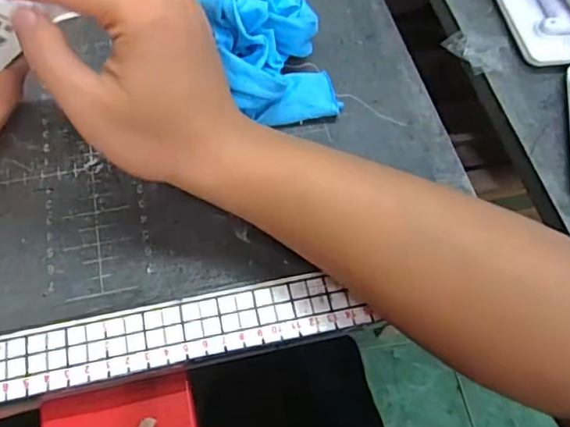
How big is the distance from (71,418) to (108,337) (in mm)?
46

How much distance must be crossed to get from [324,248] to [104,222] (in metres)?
0.131

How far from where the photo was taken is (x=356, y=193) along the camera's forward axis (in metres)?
0.258

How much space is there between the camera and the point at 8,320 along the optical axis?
283 millimetres

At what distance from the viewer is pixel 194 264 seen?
0.306m

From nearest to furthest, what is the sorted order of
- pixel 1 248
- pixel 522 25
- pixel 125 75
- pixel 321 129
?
1. pixel 125 75
2. pixel 1 248
3. pixel 321 129
4. pixel 522 25

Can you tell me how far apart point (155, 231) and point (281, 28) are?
0.152 metres

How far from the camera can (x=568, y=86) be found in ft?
1.221

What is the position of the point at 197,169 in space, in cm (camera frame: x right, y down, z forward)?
(-4.3, -2.1, 25.9)

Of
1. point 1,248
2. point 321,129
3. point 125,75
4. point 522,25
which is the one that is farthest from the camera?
point 522,25

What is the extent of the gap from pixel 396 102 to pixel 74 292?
9.25 inches

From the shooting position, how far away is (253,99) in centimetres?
32.7

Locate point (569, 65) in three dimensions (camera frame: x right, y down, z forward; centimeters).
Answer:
(19.5, -10.2, 38.0)

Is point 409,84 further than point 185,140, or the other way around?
point 409,84

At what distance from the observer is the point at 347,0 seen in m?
0.401

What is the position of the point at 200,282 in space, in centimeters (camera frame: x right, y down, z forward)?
(-4.7, 3.8, 30.2)

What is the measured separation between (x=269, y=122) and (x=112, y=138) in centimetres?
12.2

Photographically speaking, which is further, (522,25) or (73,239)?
(522,25)

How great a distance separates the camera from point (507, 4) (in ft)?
1.307

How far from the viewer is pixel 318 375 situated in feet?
1.708

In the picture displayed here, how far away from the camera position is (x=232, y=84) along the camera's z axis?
324 mm

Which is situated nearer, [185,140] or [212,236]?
[185,140]

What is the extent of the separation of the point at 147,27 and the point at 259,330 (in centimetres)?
16.3
